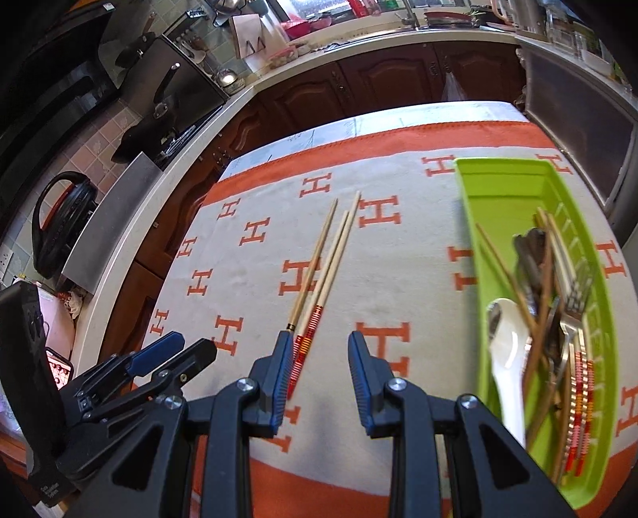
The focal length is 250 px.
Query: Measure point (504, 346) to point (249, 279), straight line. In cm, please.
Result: 27.2
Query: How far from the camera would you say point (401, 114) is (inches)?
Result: 14.2
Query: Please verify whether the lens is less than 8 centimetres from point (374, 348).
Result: no
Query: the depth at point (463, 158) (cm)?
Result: 18.6
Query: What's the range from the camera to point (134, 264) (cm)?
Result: 39.8
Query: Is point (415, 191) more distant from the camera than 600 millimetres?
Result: no
